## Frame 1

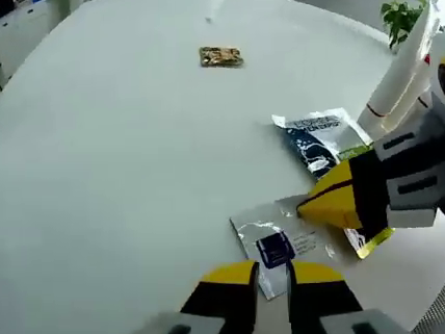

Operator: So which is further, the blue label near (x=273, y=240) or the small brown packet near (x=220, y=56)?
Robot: The small brown packet is further.
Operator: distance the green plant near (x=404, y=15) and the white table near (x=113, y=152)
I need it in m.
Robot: Estimated: 1.086 m.
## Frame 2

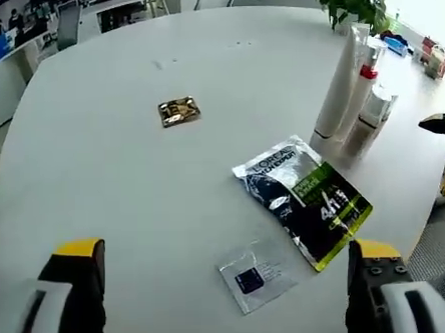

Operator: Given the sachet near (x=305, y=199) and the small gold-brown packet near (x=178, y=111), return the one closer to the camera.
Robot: The sachet, I think.
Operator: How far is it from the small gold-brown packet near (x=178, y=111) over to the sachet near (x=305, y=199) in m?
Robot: I'd say 0.237 m.
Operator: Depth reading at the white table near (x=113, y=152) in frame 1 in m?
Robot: Approximately 0.178 m.
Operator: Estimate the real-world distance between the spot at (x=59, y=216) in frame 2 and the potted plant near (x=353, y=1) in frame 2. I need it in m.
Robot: Roughly 1.108 m in a straight line.
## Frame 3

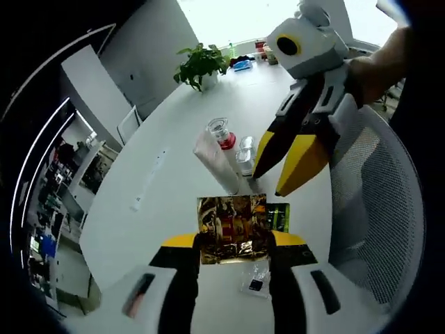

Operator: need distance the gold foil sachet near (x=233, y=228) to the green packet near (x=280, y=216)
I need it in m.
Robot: About 0.198 m, straight-line.
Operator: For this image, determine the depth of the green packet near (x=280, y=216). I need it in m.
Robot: Estimated at 0.273 m.
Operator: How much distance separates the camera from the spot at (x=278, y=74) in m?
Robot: The spot at (x=278, y=74) sits about 0.710 m away.
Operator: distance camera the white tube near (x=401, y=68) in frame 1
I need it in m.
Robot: I'd estimate 0.155 m.
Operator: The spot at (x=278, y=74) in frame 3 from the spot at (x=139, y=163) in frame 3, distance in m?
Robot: I get 0.910 m.
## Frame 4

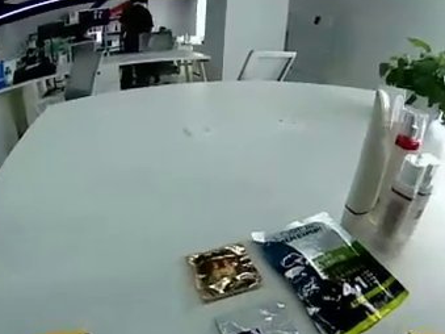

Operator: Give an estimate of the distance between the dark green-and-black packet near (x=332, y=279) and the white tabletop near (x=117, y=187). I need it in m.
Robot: Around 0.326 m.
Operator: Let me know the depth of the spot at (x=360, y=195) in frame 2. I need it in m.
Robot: Its depth is about 0.236 m.
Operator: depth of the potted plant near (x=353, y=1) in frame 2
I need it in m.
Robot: I'd say 0.537 m.
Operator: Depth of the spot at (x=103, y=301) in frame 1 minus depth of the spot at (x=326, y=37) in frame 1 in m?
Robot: Looks like -0.370 m.
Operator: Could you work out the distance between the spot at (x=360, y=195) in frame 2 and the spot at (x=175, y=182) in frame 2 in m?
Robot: The distance is about 0.244 m.
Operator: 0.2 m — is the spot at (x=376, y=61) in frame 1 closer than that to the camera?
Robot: nope
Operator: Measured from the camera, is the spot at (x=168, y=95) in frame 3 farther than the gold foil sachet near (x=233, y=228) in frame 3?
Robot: yep
